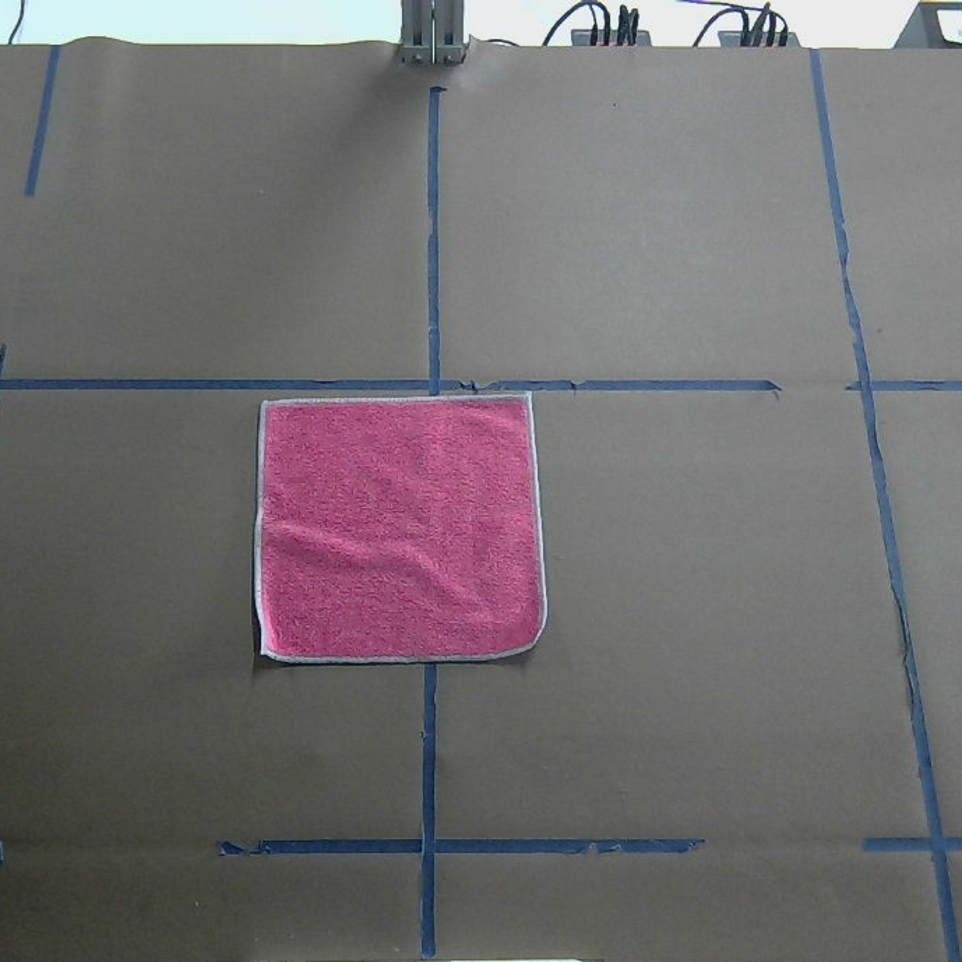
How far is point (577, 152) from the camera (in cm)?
98.9
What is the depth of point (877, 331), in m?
0.924
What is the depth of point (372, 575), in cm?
82.7
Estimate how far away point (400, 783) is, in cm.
77.0
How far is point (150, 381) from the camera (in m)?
0.898
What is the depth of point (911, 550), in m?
0.845
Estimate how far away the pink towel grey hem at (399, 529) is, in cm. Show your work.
Edge pixels: (256, 532), (542, 526)
Actual size ~ 24.8 cm
Size in the image = sqrt((542 - 256)**2 + (532 - 526)**2) = 286 px
Focal length ~ 980 px
Distance from the camera = focal length * actual size / size in the image = 980 * 24.8 / 286 = 85.0 cm
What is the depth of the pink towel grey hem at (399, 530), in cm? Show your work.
Edge pixels: (396, 397), (402, 662)
Actual size ~ 24.1 cm
Size in the image = sqrt((402 - 396)**2 + (662 - 397)**2) = 265 px
Distance from the camera = focal length * actual size / size in the image = 980 * 24.1 / 265 = 89.1 cm
